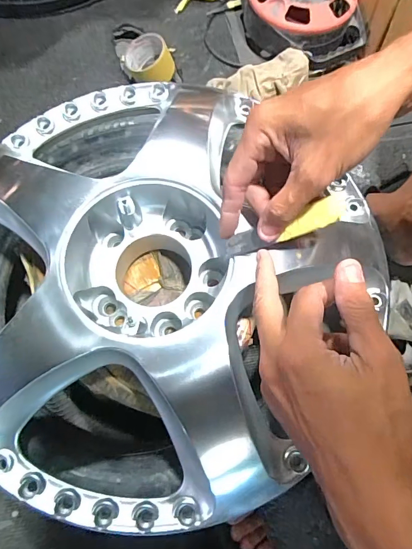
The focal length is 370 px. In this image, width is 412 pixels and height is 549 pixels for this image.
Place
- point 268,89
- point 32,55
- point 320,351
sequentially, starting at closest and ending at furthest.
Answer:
point 320,351 < point 268,89 < point 32,55

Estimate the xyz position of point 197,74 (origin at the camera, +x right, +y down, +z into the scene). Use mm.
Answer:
(-16, -398, 766)

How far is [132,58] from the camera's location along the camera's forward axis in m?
0.749

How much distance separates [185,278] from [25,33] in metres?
0.696

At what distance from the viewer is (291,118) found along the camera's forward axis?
248 millimetres

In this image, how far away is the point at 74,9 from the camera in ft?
2.650

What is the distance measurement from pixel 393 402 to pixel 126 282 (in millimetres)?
286

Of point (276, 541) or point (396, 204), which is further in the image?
point (396, 204)

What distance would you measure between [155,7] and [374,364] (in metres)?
0.915

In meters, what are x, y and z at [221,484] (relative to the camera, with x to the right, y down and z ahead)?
(0.014, 0.198, 0.339)

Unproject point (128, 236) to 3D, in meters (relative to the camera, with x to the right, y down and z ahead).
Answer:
(-0.076, -0.036, 0.368)

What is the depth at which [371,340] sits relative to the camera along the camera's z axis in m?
0.209

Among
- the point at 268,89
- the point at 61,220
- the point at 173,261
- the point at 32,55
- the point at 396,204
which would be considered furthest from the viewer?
the point at 32,55

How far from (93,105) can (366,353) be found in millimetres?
386

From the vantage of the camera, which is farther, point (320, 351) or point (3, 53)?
point (3, 53)

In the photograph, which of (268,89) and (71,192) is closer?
(71,192)

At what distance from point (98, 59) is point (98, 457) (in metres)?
0.745

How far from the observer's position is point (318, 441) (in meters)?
0.194

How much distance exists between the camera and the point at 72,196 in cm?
33.6

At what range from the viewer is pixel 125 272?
15.92 inches

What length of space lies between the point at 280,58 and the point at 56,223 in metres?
0.584

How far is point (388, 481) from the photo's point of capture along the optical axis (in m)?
0.175

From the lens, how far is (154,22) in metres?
0.806
